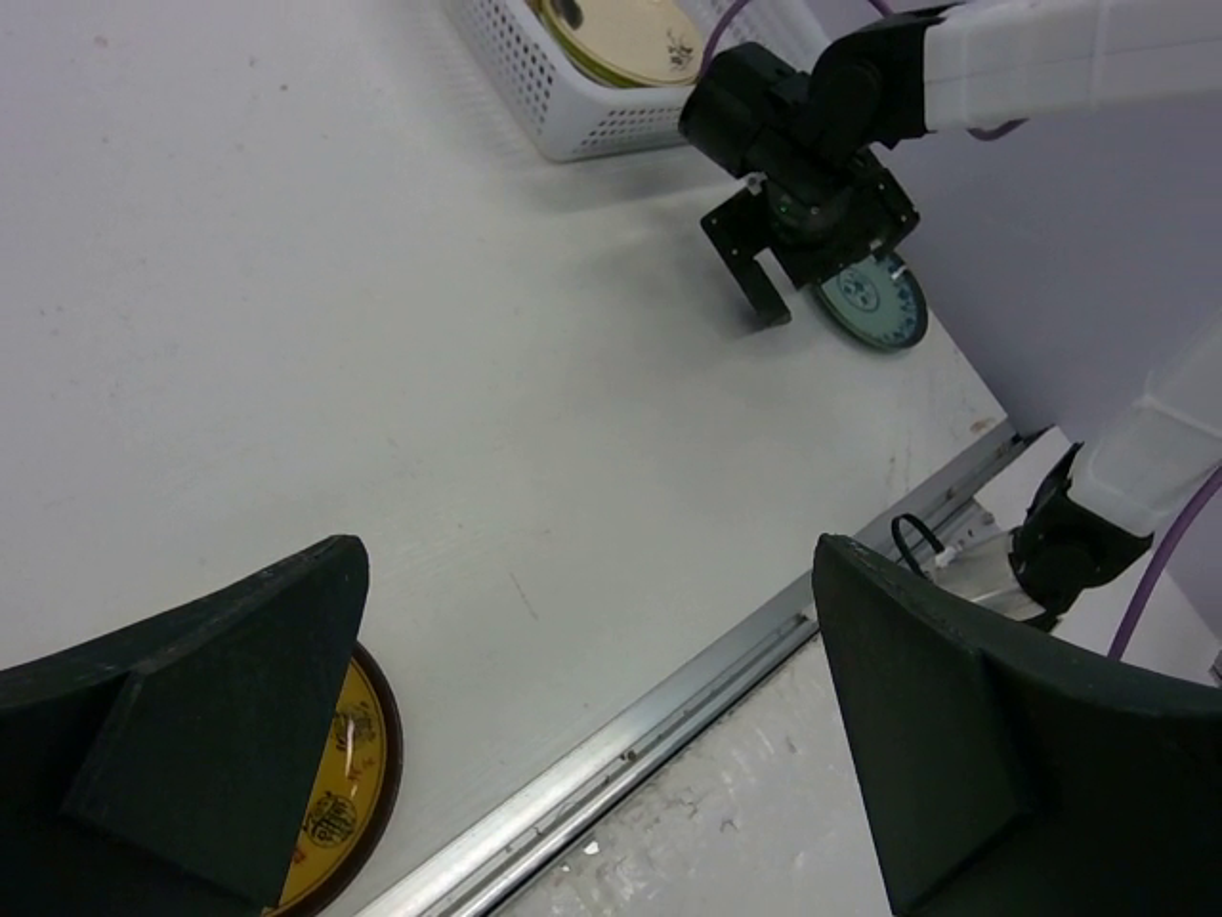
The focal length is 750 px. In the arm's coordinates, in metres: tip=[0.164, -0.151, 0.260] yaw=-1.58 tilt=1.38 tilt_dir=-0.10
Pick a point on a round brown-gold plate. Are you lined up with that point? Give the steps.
Round brown-gold plate: pixel (354, 791)
Going straight down, the gripper lands at: (366, 727)
Error right in the image ≈ -0.001 m
Error up in the image ≈ -0.030 m
Image right, in the arm's axes = (cos(yaw), sin(yaw)) = (cos(-1.58), sin(-1.58)) = (-0.009, -1.000)
Image up, in the arm's axes = (-sin(yaw), cos(yaw)) = (1.000, -0.009)
Move = error right × image right + error up × image up = -0.001 × (-0.009, -1.000) + (-0.030) × (1.000, -0.009) = (-0.030, 0.001) m
Target = tip + move = (0.164, -0.151) + (-0.030, 0.001) = (0.134, -0.150) m
Distance to move = √((-0.030)² + 0.001²) = 0.030 m
Lined up (within 0.02 m)? 0.030 ≥ 0.02, so no
